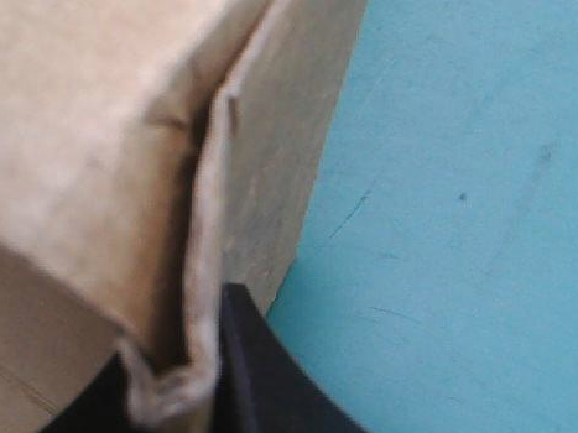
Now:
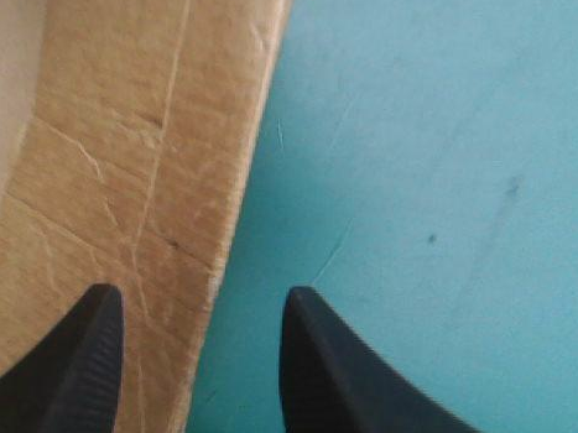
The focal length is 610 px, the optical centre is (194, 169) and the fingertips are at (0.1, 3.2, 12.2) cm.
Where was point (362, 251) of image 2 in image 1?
[389, 206]
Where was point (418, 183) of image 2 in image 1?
[449, 144]
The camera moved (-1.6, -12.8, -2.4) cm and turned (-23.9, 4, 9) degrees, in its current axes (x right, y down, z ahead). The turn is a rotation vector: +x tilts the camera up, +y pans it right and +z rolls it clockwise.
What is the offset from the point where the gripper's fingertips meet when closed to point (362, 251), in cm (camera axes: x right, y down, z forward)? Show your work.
In image 1: (389, 206)
Lens distortion: small
With the camera's turn undone = (389, 206) rotated by (23.9, -4, -9) degrees = (338, -86)
Disparity in y = -86 − 251 = -337 px
Pixels from centre = -86 − 169 = -255 px
Depth = (focal length × move down − pixels from centre × move ahead) / disparity = (610 × (-12.8) − (-255) × (-2.4)) / (-337) = (-7808 − 612) / (-337) = -8420 / (-337) = 25.0 cm
Right of the camera = (x − centre x) × depth / focal length = (362 − 194) × 25.0 / 610 = 6.9 cm
Down from the camera = (y − centre y) × depth / focal length = (251 − 169) × 25.0 / 610 = 3.4 cm
From the fingertips = (right, down, depth) − fingertips = (6.9, 3.4, 25.0) − (0.1, 3.2, 12.2) = (6.8, 0.2, 12.8) cm
Between the fingers? no
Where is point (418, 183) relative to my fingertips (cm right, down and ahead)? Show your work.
In image 1: (449, 144)
Lens distortion: small
With the camera's turn undone = (449, 144) rotated by (23.9, -4, -9) degrees = (400, -169)
Disparity in y = -169 − 183 = -352 px
Pixels from centre = -169 − 169 = -338 px
Depth = (focal length × move down − pixels from centre × move ahead) / disparity = (610 × (-12.8) − (-338) × (-2.4)) / (-352) = (-7808 − 811.2) / (-352) = -8619.2 / (-352) = 24.5 cm
Right of the camera = (x − centre x) × depth / focal length = (418 − 194) × 24.5 / 610 = 9.0 cm
Down from the camera = (y − centre y) × depth / focal length = (183 − 169) × 24.5 / 610 = 0.6 cm
From the fingertips = (right, down, depth) − fingertips = (9.0, 0.6, 24.5) − (0.1, 3.2, 12.2) = (8.9, -2.6, 12.3) cm
Between the fingers? no
